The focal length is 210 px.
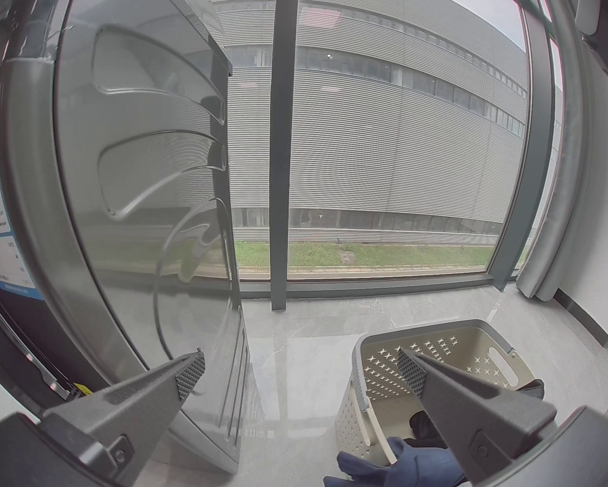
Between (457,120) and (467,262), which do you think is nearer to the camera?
(457,120)

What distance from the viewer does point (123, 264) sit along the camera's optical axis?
0.368 feet

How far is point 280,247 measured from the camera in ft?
2.51

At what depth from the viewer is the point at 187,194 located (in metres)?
0.21

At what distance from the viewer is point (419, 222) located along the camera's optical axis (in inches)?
38.37

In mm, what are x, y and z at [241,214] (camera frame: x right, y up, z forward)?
(-260, 121, 834)

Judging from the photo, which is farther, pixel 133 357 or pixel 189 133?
pixel 189 133

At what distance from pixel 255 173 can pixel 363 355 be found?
69.4cm

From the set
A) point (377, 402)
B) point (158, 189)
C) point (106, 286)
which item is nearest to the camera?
point (106, 286)

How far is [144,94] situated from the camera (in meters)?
0.11

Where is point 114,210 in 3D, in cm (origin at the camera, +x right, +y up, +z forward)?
(-12.2, 2.2, 10.3)

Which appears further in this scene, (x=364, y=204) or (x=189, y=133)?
(x=364, y=204)

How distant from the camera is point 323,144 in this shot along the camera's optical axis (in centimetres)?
77.6

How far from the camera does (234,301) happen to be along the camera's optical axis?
1.487ft

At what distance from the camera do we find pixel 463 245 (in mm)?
1082

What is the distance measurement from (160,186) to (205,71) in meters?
0.20

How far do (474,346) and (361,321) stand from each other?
50.5cm

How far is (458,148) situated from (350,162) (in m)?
0.58

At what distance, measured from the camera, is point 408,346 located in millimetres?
399

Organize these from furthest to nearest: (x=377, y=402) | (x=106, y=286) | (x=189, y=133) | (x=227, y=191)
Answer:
(x=377, y=402) → (x=227, y=191) → (x=189, y=133) → (x=106, y=286)

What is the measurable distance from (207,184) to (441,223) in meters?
1.13

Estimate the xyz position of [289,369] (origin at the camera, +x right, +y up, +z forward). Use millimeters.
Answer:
(-48, -428, 633)

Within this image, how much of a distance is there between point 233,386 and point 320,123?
34.97 inches
